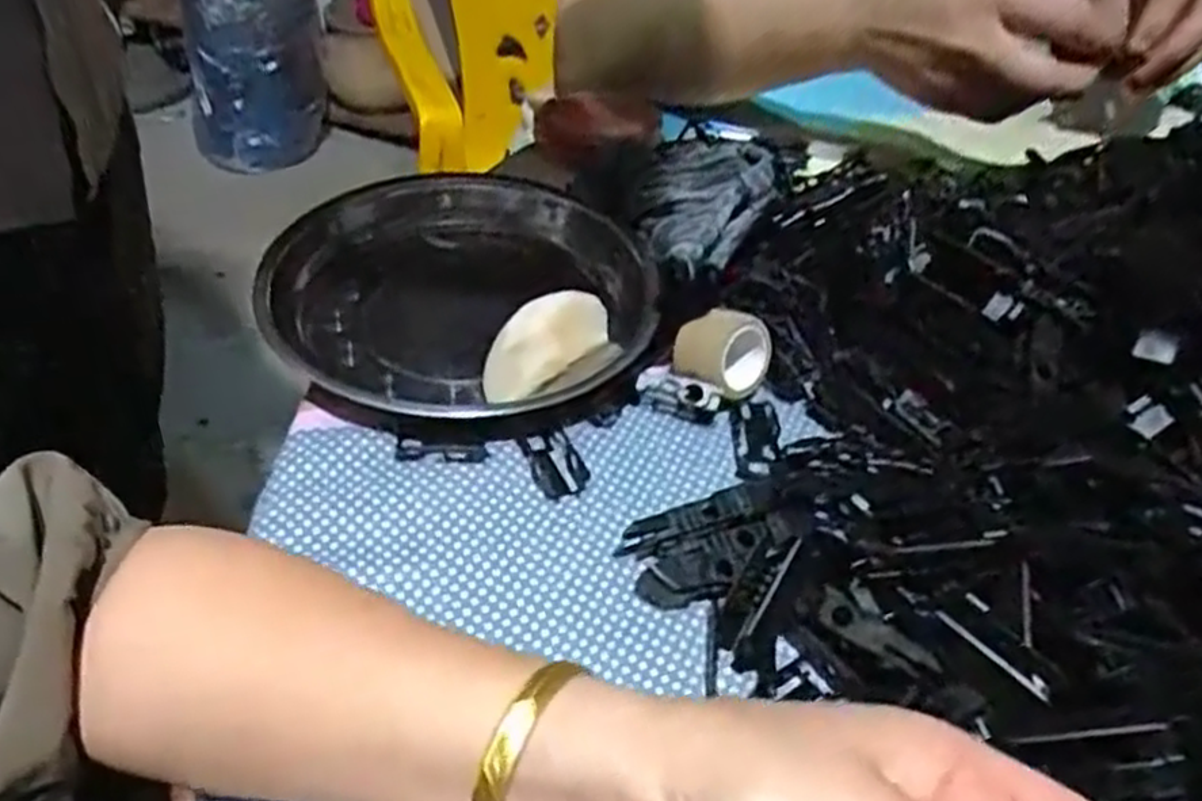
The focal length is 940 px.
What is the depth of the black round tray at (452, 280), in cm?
44.0
